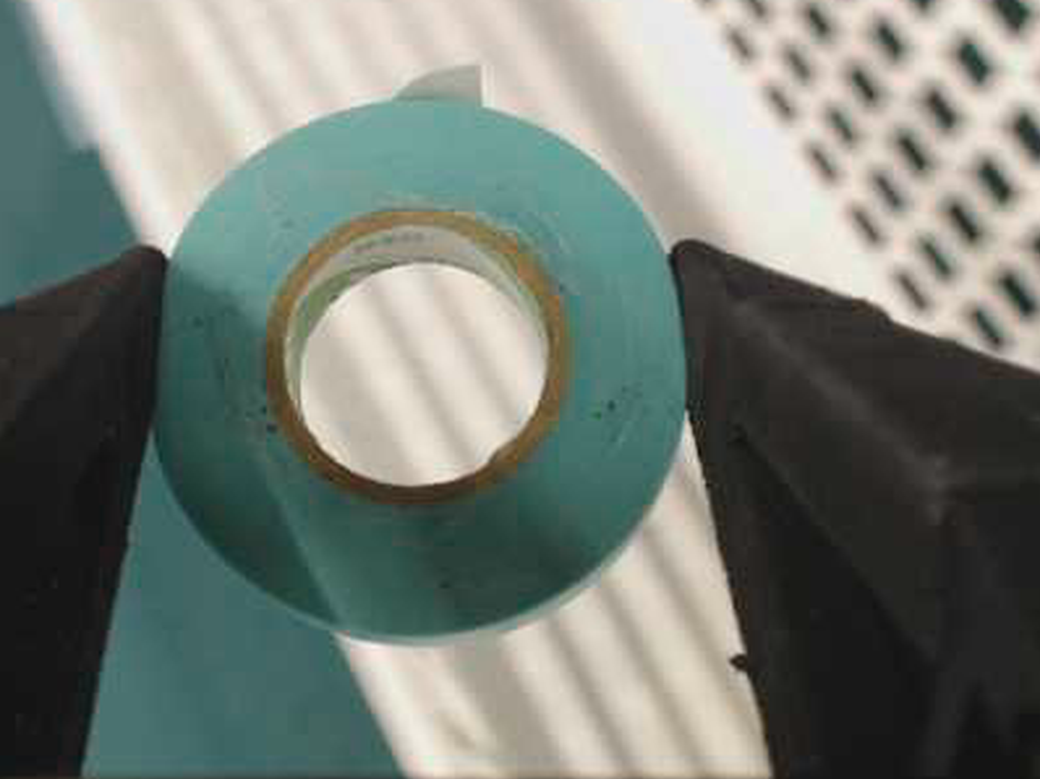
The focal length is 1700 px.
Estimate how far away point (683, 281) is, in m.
0.15
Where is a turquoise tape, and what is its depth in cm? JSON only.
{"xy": [492, 197], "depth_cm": 15.5}
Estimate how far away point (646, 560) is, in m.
0.33
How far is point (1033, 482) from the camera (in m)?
0.09
